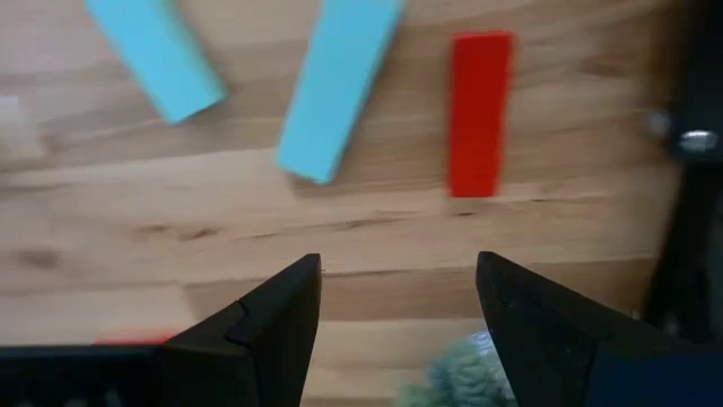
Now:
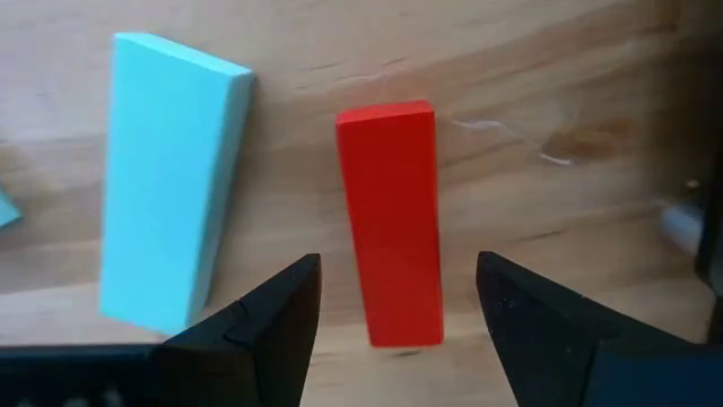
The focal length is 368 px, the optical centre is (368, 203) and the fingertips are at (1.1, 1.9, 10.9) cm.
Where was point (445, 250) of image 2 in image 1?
[505, 136]
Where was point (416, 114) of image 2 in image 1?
[503, 37]
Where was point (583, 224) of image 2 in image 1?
[597, 123]
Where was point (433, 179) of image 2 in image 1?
[504, 85]
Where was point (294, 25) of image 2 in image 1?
out of view
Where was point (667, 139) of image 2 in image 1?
[658, 66]
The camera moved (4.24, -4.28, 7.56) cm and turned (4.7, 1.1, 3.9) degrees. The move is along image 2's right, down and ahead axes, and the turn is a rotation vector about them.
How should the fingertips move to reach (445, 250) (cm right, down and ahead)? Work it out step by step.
Match in image 1: (505, 136)
Lens distortion: small
Without the rotation = (505, 136) rotated by (-4.7, -1.1, -3.9) degrees = (492, 158)
Shift in y = 158 − 250 = -92 px
Pixels from centre = 158 − 203 = -45 px
Depth = (focal length × move down − pixels from centre × move ahead) ÷ shift = (368 × (-4.28) − (-45) × 7.56) ÷ (-92) = (-1575.04 − (-340.2)) ÷ (-92) = -1234.84 ÷ (-92) = 13.4 cm
Right of the camera = (x − centre x) × depth ÷ focal length = (445 − 368) × 13.4 ÷ 368 = 2.8 cm
Down from the camera = (y − centre y) × depth ÷ focal length = (250 − 203) × 13.4 ÷ 368 = 1.7 cm
Offset = (right, down, depth) − fingertips = (2.8, 1.7, 13.4) − (1.1, 1.9, 10.9) = (1.7, -0.2, 2.5) cm
If I closed now, would that point be between the fingertips? no
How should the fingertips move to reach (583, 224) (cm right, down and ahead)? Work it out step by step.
Match in image 1: (597, 123)
Lens distortion: small
Without the rotation = (597, 123) rotated by (-4.7, -1.1, -3.9) degrees = (579, 140)
Shift in y = 140 − 224 = -84 px
Pixels from centre = 140 − 203 = -63 px
Depth = (focal length × move down − pixels from centre × move ahead) ÷ shift = (368 × (-4.28) − (-63) × 7.56) ÷ (-84) = (-1575.04 − (-476.28)) ÷ (-84) = -1098.76 ÷ (-84) = 13.1 cm
Right of the camera = (x − centre x) × depth ÷ focal length = (583 − 368) × 13.1 ÷ 368 = 7.7 cm
Down from the camera = (y − centre y) × depth ÷ focal length = (224 − 203) × 13.1 ÷ 368 = 0.7 cm
Offset = (right, down, depth) − fingertips = (7.7, 0.7, 13.1) − (1.1, 1.9, 10.9) = (6.6, -1.2, 2.2) cm
If I closed now, would that point be between the fingertips? no
